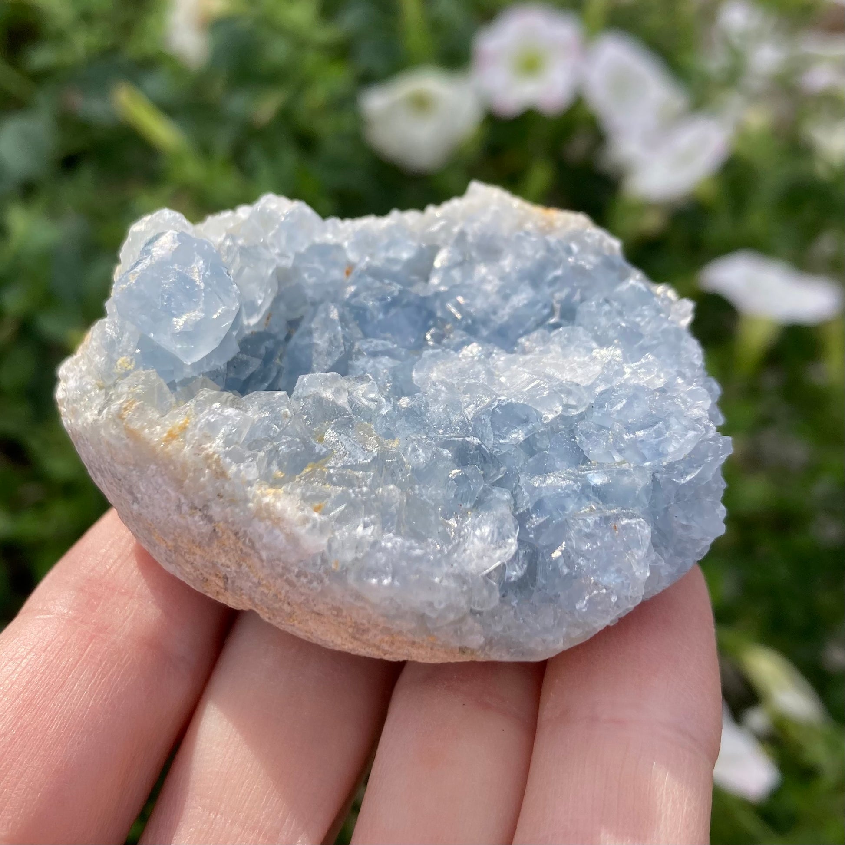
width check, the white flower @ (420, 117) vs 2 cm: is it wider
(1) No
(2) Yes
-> 2
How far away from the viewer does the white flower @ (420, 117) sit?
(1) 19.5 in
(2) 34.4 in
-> 1
